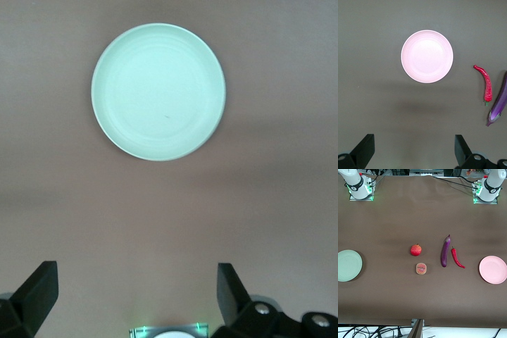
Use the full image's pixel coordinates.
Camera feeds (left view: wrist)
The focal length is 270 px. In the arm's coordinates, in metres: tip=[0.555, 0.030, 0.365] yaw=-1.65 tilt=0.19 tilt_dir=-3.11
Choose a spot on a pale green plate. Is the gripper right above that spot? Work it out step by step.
Pale green plate: at (159, 92)
Spot straight below the gripper: (145, 144)
Gap right in the image ~ 0.026 m
Gap up in the image ~ 0.092 m
Image right, in the arm's axes = (cos(yaw), sin(yaw)) = (cos(-1.65), sin(-1.65)) = (-0.079, -0.997)
Image up, in the arm's axes = (-sin(yaw), cos(yaw)) = (0.997, -0.079)
Move = gap right * image right + gap up * image up = 0.026 * (-0.079, -0.997) + 0.092 * (0.997, -0.079) = (0.090, -0.033) m
New position = tip + move = (0.555, 0.030) + (0.090, -0.033) = (0.645, -0.003) m
Distance to move = sqrt(0.090**2 + (-0.033)**2) = 0.096 m
Lined up (within 0.02 m)? 0.096 >= 0.02, so no
